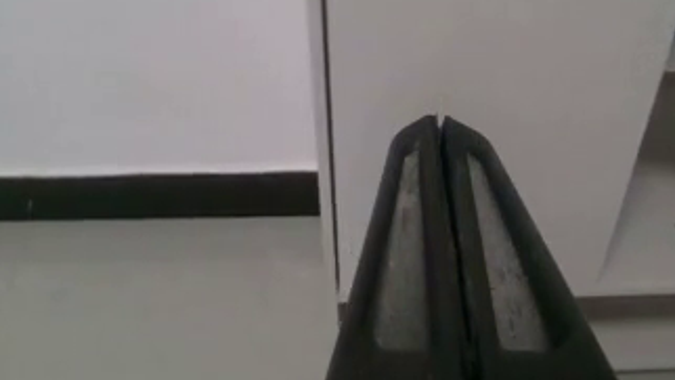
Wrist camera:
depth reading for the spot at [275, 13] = 777 mm
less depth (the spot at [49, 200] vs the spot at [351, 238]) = the spot at [351, 238]
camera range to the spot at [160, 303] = 866 mm
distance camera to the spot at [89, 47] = 806 mm
